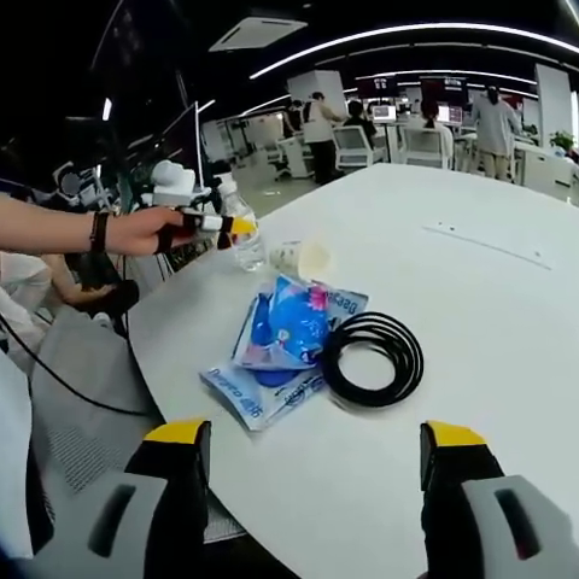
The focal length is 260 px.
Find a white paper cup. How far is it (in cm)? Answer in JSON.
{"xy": [303, 259], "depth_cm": 38.9}
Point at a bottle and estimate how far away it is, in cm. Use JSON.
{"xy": [246, 246], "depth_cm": 45.4}
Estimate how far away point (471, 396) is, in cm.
21.5
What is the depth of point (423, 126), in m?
1.833
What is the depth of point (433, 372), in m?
0.251
